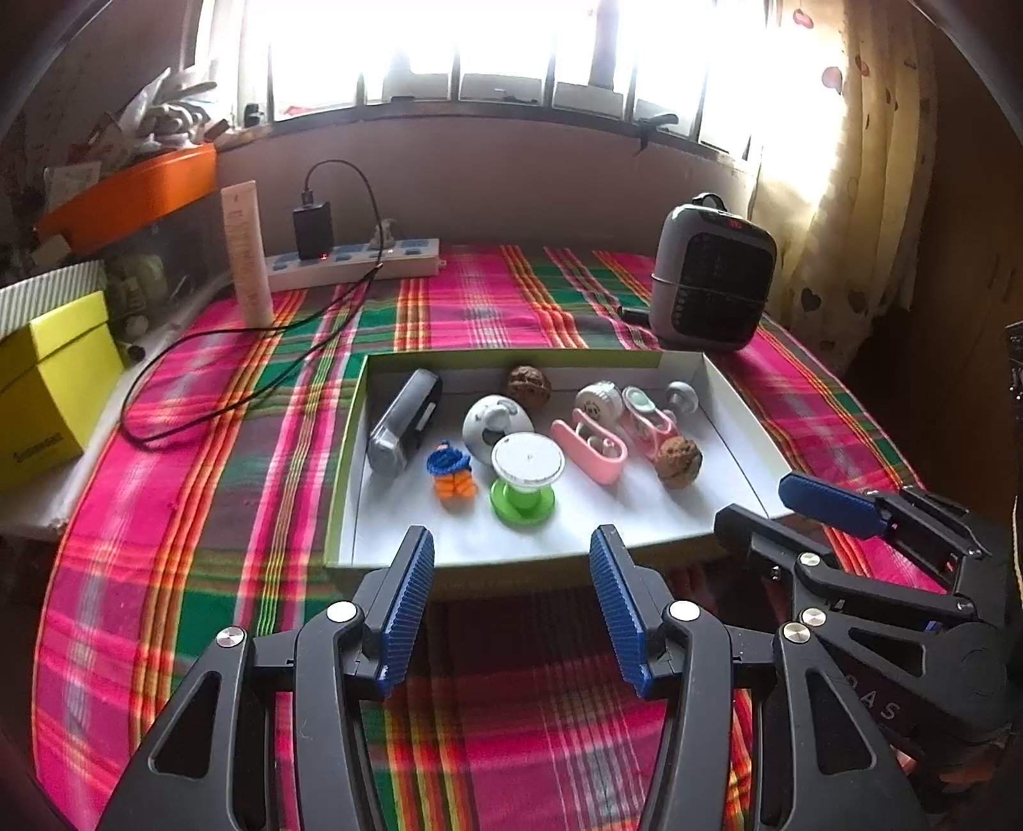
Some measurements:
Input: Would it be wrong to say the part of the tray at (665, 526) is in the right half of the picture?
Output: no
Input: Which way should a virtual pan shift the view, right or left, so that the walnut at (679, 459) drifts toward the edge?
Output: left
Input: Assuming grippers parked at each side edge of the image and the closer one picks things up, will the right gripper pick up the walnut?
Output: yes
